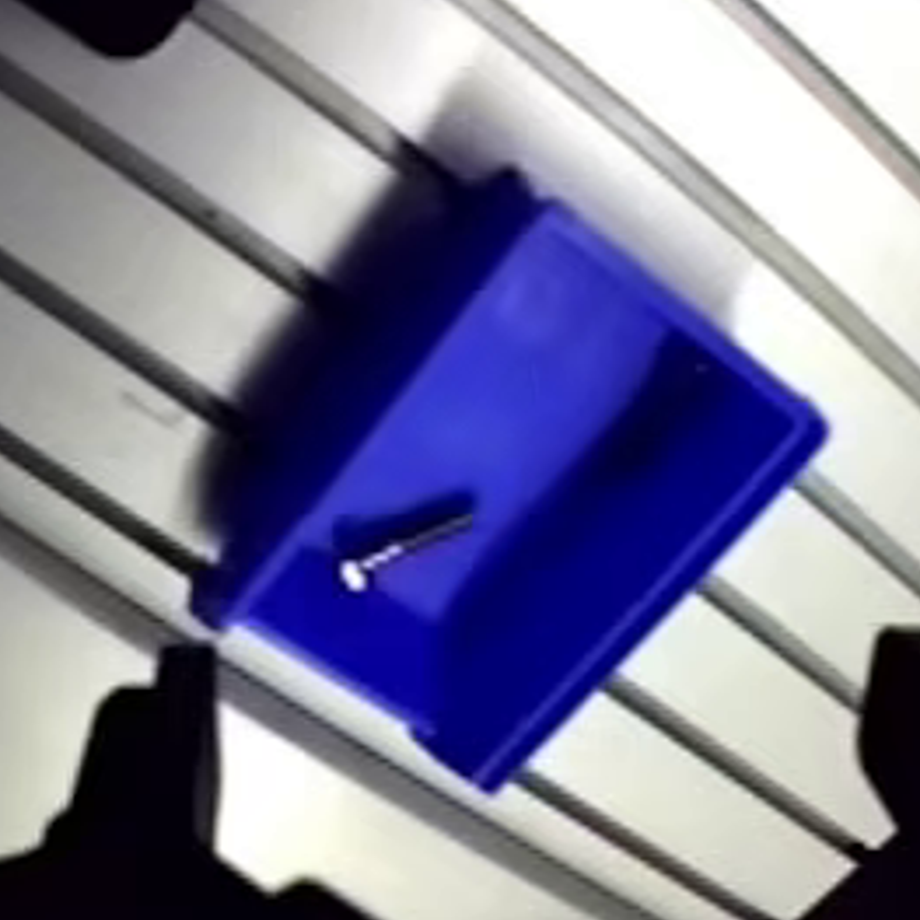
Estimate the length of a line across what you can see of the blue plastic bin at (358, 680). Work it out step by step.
True size ~ 13.2 cm
Edges: (319, 360), (653, 631)
Apparent size = sqrt((653 - 319)**2 + (631 - 360)**2) = 430 px
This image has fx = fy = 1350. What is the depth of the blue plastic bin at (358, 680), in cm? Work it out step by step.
Depth = focal length * true size / apparent size = 1350 * 13.2 / 430 = 41.4 cm
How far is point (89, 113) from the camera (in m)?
0.386
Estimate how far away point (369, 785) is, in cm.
47.2
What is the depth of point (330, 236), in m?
0.397
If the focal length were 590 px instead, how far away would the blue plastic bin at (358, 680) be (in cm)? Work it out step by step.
Depth = focal length * true size / apparent size = 590 * 13.2 / 430 = 18.1 cm
